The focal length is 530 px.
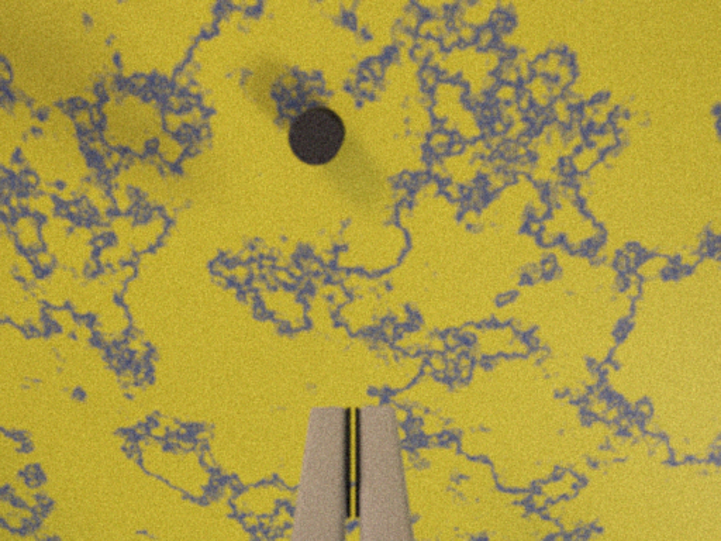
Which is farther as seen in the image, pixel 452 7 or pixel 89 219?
pixel 89 219

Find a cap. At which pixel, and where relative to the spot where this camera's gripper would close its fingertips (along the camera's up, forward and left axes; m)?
(317, 135), offset (0.077, 0.019, 0.010)

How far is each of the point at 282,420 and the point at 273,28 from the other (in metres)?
0.14

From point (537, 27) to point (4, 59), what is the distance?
6.28 inches

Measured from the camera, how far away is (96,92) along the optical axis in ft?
0.53

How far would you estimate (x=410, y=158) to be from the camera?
16.5cm

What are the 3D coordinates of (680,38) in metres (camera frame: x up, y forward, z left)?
(0.066, 0.149, -0.091)

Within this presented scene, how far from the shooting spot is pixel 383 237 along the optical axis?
0.18 metres

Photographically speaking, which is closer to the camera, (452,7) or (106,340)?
(452,7)

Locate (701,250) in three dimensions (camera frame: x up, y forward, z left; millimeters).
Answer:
(7, 171, -111)

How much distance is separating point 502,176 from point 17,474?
23.2 cm

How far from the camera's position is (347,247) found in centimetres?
17.8

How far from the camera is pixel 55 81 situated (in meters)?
0.16

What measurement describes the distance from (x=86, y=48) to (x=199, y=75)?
0.113 feet

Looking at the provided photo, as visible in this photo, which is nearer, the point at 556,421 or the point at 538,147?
the point at 538,147

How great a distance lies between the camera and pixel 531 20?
149mm

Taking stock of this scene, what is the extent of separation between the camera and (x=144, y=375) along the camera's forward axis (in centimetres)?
20.2

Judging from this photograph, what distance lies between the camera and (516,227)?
0.17m
